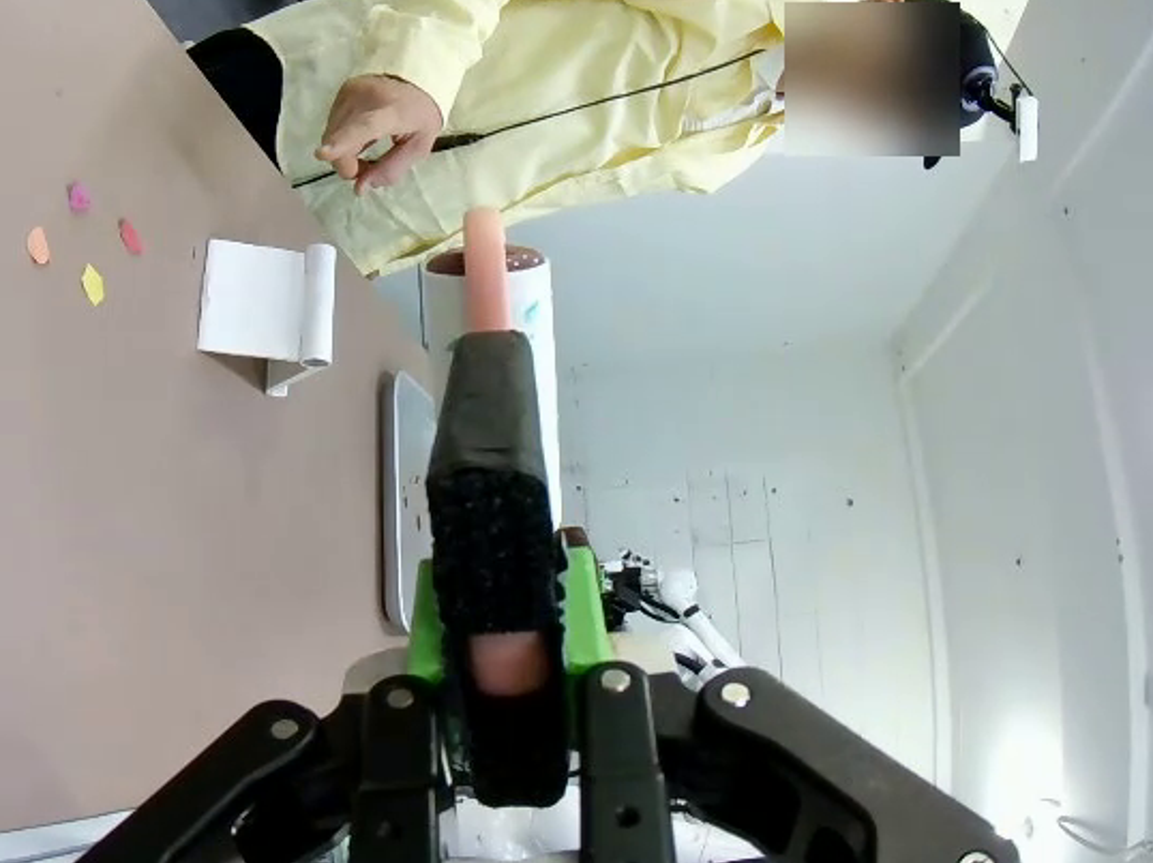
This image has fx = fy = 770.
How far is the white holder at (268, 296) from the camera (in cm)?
65.9
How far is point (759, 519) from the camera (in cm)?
390.6
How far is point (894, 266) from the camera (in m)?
3.237
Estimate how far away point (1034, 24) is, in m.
1.903
